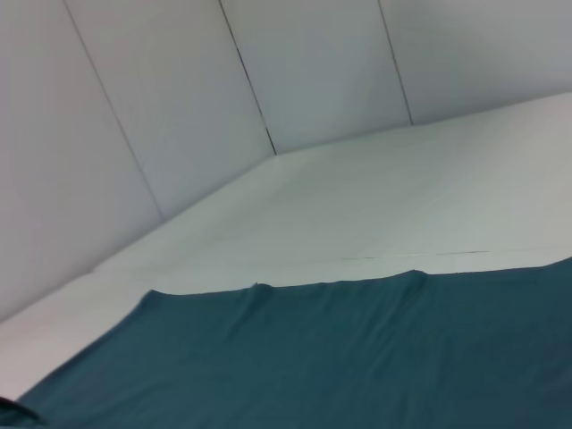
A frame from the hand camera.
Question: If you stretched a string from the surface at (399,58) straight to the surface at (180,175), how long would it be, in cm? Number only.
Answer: 53.4

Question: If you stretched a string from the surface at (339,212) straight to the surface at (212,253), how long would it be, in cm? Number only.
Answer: 20.8

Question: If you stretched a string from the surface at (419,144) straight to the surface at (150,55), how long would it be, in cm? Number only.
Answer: 59.1

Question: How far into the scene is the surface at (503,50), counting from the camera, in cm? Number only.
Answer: 102.9

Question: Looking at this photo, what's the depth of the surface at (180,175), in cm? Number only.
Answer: 120.3

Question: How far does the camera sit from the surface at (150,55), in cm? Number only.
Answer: 115.5

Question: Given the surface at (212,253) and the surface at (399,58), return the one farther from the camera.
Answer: surface at (399,58)

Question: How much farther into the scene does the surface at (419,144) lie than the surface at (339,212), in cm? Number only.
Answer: 21.1

